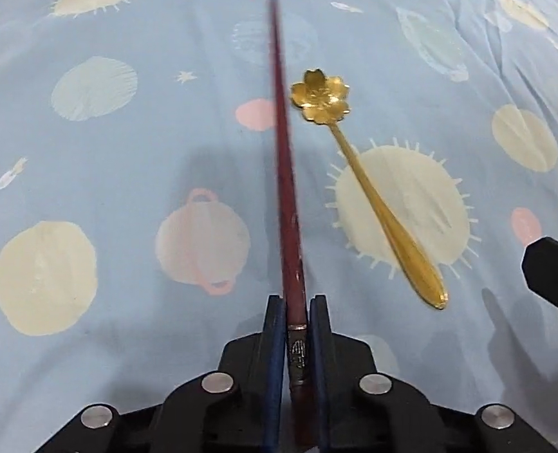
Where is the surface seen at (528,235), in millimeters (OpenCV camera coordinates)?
(113, 5, 155)

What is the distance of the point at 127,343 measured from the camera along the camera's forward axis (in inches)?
4.76

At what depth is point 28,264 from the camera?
0.130 metres

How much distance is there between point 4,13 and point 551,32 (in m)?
0.432

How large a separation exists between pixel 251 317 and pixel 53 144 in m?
0.119

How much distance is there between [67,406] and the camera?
4.21 inches

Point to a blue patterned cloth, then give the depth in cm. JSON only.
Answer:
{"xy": [38, 171], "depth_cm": 15.0}

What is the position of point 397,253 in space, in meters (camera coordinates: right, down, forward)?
(0.045, 0.010, 0.145)

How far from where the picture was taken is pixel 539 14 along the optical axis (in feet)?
0.841

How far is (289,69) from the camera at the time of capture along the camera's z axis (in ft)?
0.623

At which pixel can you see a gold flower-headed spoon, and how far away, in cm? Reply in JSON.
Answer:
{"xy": [360, 185], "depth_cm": 16.0}

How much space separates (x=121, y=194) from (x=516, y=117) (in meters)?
0.208

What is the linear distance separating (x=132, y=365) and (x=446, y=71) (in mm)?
215

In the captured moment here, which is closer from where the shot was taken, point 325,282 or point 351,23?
point 325,282

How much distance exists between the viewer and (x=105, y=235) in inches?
5.51

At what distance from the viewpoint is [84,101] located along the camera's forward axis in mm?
171

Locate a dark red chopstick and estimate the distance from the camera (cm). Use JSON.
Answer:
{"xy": [280, 145], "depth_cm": 16.6}

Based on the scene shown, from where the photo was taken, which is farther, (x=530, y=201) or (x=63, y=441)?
(x=530, y=201)

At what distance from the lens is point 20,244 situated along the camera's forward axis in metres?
0.133

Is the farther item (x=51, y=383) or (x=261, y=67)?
(x=261, y=67)
